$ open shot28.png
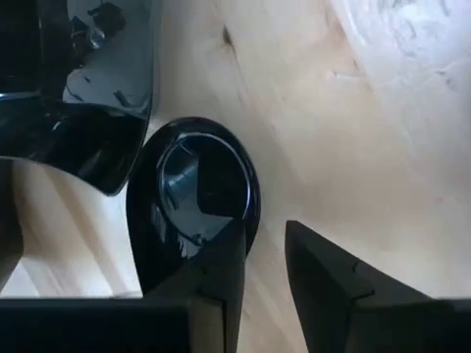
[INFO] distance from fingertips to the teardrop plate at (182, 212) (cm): 3.2
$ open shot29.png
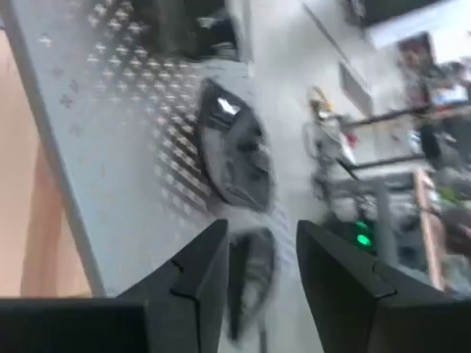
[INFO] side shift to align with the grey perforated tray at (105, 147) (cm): left by 8.4
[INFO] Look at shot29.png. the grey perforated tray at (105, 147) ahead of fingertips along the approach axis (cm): 7.6
